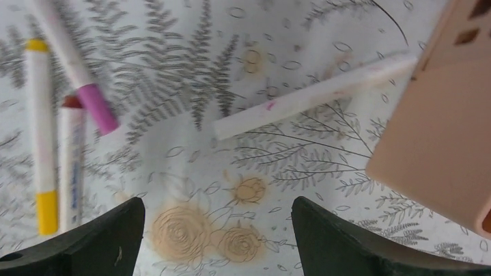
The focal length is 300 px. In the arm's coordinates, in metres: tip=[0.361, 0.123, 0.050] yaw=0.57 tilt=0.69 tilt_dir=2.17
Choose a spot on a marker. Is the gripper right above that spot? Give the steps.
Marker: pixel (38, 91)
Where the gripper would land: (220, 181)
Offset right in the image ≈ -0.109 m
Offset up in the image ≈ 0.058 m
Image right, in the arm's axes = (cos(yaw), sin(yaw)) = (cos(0.57), sin(0.57)) = (0.842, 0.540)
Image up, in the arm's axes = (-sin(yaw), cos(yaw)) = (-0.540, 0.842)
Move = offset right × image right + offset up × image up = -0.109 × (0.842, 0.540) + 0.058 × (-0.540, 0.842) = (-0.123, -0.010) m
New position = tip + move = (0.361, 0.123) + (-0.123, -0.010) = (0.238, 0.113) m
Distance to move = √((-0.123)² + (-0.010)²) = 0.123 m
Lined up (within 0.02 m)? 0.123 ≥ 0.02, so no
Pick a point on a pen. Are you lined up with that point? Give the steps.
Pen: pixel (72, 113)
Where the gripper would land: (220, 181)
Offset right in the image ≈ -0.089 m
Offset up in the image ≈ 0.045 m
Image right, in the arm's axes = (cos(yaw), sin(yaw)) = (cos(0.57), sin(0.57)) = (0.842, 0.540)
Image up, in the arm's axes = (-sin(yaw), cos(yaw)) = (-0.540, 0.842)
Move = offset right × image right + offset up × image up = -0.089 × (0.842, 0.540) + 0.045 × (-0.540, 0.842) = (-0.099, -0.010) m
New position = tip + move = (0.361, 0.123) + (-0.099, -0.010) = (0.262, 0.113) m
Distance to move = √((-0.099)² + (-0.010)²) = 0.100 m
Lined up (within 0.02 m)? 0.100 ≥ 0.02, so no
